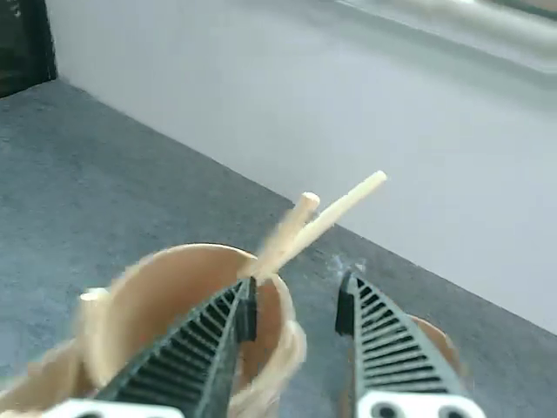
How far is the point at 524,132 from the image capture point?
0.36m

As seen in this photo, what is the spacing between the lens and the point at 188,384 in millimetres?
84

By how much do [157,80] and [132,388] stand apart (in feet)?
1.76

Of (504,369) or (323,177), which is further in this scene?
(323,177)

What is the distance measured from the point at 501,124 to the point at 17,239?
0.47 m

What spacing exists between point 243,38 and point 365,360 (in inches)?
17.13

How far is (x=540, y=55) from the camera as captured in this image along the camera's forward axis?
11.99 inches

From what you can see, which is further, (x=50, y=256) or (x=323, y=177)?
(x=323, y=177)

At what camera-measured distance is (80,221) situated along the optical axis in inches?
16.47

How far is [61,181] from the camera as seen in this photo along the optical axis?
18.03 inches

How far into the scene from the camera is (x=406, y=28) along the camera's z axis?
0.36 meters

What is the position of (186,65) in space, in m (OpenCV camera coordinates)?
(-0.132, -0.186, 0.510)

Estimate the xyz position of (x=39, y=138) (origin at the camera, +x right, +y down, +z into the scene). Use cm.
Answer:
(-32.2, -9.2, 50.9)

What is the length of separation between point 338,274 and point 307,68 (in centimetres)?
23.0

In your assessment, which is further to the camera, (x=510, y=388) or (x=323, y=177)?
(x=323, y=177)

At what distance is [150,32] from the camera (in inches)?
20.20

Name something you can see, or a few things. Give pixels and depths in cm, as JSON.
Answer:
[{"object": "pale wall", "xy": [305, 104], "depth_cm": 45.5}]

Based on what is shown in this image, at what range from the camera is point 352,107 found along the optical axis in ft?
1.40
